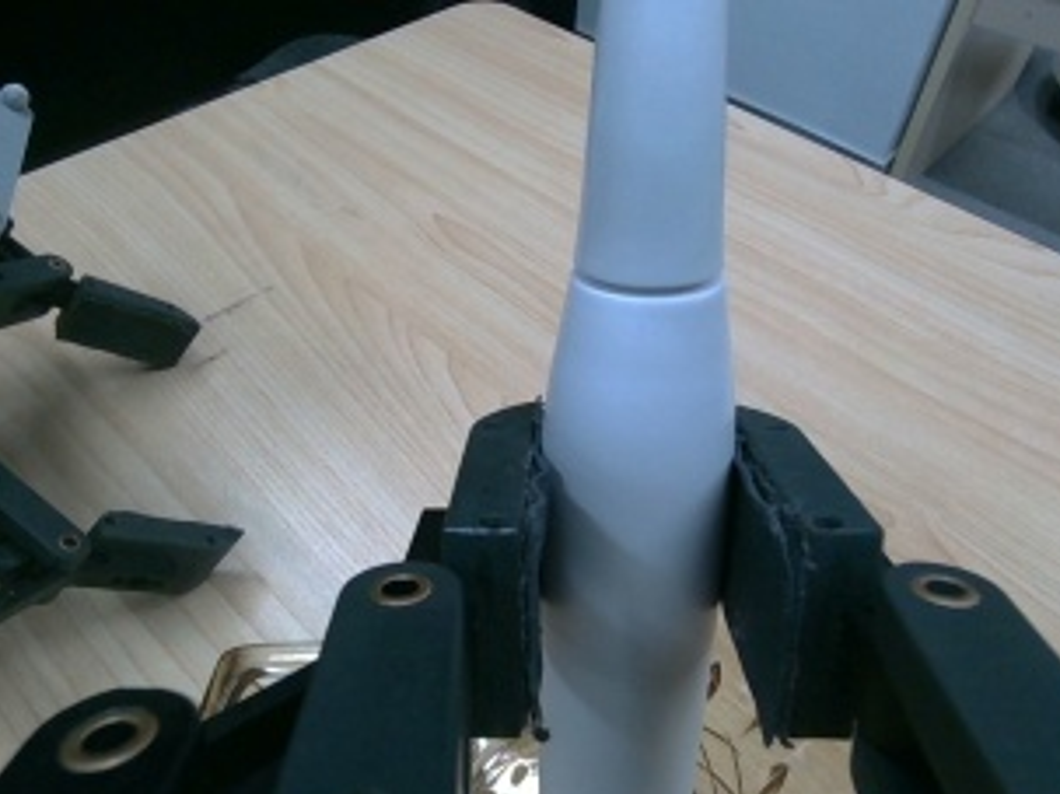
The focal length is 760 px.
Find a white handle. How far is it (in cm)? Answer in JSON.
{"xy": [638, 351], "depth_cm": 8.2}
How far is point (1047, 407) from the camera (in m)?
0.284
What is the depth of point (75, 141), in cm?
128.2
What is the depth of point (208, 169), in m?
0.362
